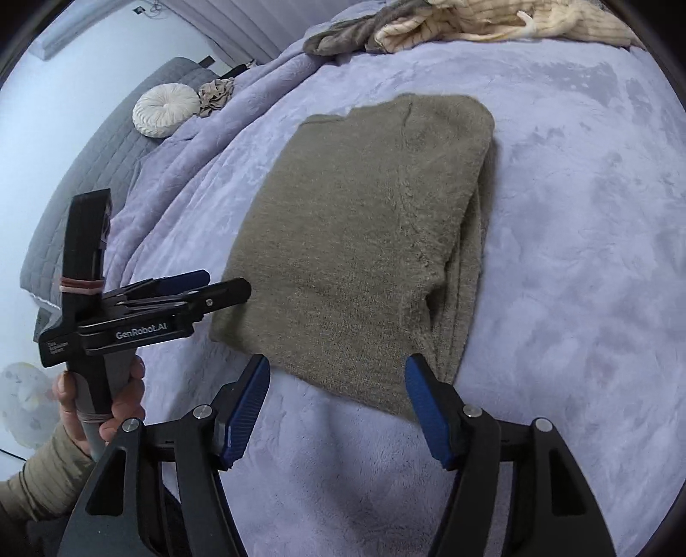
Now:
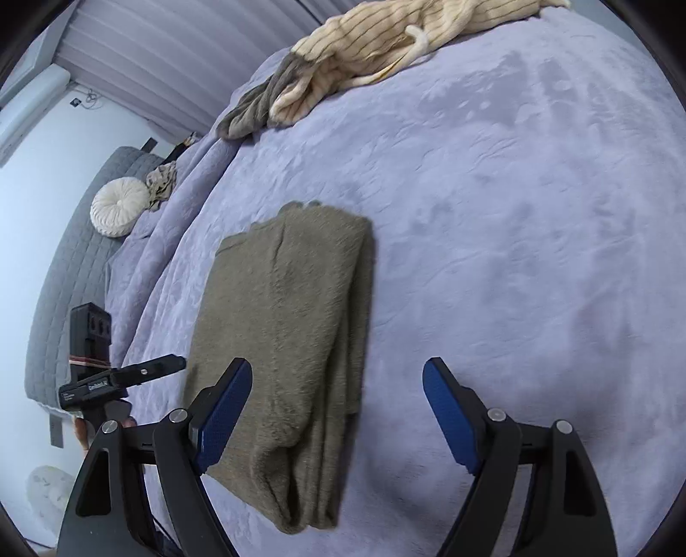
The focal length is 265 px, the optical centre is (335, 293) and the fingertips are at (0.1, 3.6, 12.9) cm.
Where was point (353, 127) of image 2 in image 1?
[470, 62]
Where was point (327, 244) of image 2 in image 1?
[466, 119]
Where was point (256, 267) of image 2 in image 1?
[369, 133]
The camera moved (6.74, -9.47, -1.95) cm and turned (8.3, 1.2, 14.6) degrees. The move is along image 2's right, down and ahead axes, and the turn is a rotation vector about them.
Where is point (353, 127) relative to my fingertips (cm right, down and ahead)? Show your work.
Same point in image 1: (470, 62)
Lens distortion: too large to triangulate
Depth by eye ≈ 26.2 cm
Right of the camera ≈ 2.0 cm
Down from the camera ≈ -19.1 cm
From the fingertips = (right, down, depth) - fingertips = (2.0, -19.1, 26.2) - (0.1, 3.6, 12.9) = (1.9, -22.7, 13.3) cm
Would the fingertips close on that exact spot? no
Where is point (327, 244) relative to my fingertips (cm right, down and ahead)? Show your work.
Same point in image 1: (466, 119)
Lens distortion: too large to triangulate
Depth by eye ≈ 19.6 cm
Right of the camera = (x - centre x) × depth / focal length = (327 - 335) × 19.6 / 265 = -0.6 cm
Down from the camera = (y - centre y) × depth / focal length = (244 - 293) × 19.6 / 265 = -3.6 cm
From the fingertips = (right, down, depth) - fingertips = (-0.6, -3.6, 19.6) - (0.1, 3.6, 12.9) = (-0.7, -7.2, 6.7) cm
Would the fingertips close on that exact spot? no
